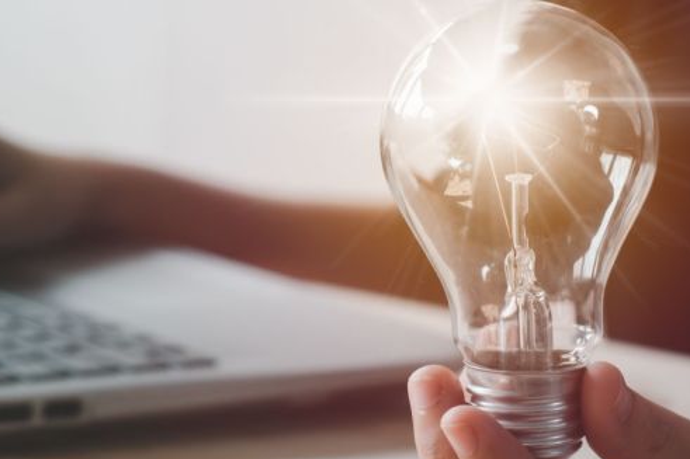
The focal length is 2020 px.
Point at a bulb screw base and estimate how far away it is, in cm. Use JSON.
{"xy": [533, 407], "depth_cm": 43.2}
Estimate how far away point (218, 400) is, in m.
0.594
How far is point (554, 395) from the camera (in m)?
0.435
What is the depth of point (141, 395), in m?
0.580
